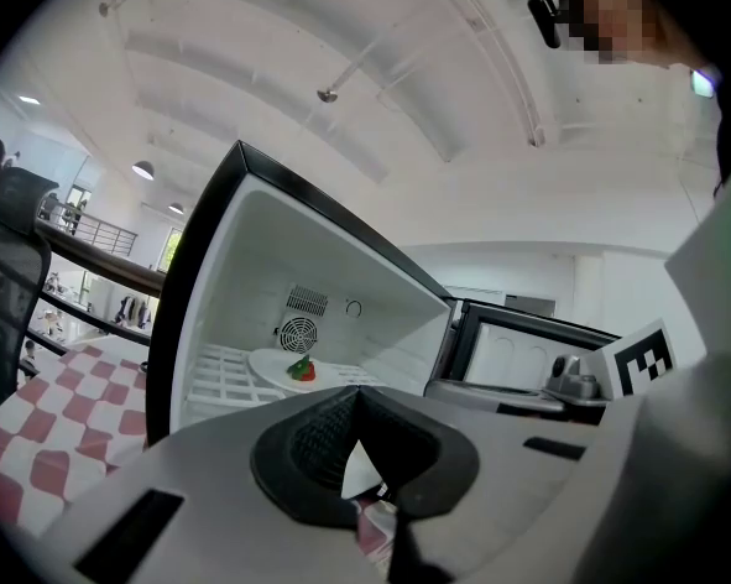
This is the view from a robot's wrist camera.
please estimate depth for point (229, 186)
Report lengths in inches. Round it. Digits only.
4

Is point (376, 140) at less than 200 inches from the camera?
yes

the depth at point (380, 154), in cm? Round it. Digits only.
250

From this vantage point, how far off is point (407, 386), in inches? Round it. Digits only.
14

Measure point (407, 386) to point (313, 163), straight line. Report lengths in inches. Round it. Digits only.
127

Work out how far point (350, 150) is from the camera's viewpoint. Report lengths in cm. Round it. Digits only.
254

